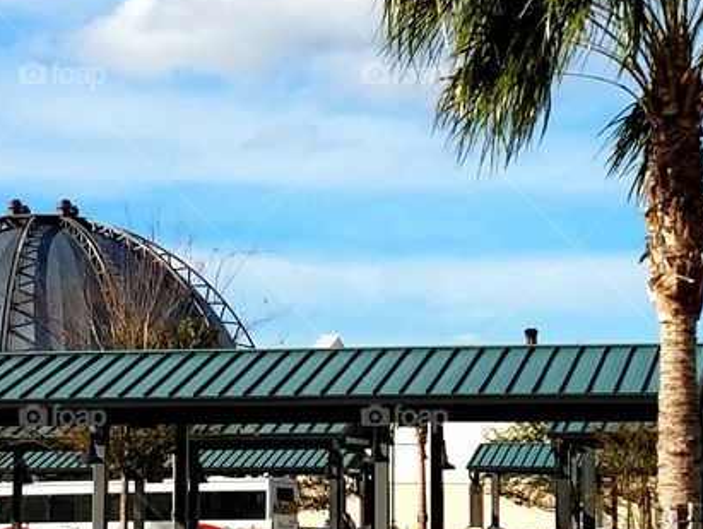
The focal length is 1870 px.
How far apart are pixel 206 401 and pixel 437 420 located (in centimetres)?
392

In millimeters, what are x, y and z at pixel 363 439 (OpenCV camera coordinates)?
(242, 3477, 37477)

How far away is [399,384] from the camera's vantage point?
103 ft

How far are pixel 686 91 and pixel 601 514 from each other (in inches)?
1964

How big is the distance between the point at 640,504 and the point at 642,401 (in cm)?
2808

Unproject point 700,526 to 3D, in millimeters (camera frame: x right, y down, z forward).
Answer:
(2818, 2110, 15153)

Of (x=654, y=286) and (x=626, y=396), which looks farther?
(x=626, y=396)

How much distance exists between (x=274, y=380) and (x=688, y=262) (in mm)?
17301

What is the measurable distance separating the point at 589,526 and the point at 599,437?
6.99 metres

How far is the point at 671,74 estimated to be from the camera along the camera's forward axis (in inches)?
615

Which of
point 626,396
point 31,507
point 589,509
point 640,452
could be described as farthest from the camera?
point 31,507

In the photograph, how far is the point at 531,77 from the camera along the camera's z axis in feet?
51.9

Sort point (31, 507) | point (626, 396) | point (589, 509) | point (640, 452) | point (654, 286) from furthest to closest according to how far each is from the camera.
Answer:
point (31, 507)
point (640, 452)
point (589, 509)
point (626, 396)
point (654, 286)

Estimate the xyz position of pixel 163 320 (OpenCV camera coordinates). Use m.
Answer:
(-6.71, 2.00, 66.86)

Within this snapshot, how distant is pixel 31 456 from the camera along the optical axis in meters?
61.3

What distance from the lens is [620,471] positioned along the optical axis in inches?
2183

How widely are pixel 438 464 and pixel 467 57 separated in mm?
20705

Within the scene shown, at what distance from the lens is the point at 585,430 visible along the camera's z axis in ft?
148

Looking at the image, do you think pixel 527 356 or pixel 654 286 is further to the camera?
pixel 527 356

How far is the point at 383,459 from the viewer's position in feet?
107

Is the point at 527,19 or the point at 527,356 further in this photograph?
the point at 527,356

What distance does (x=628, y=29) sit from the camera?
15715mm

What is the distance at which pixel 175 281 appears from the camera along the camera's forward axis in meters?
71.4
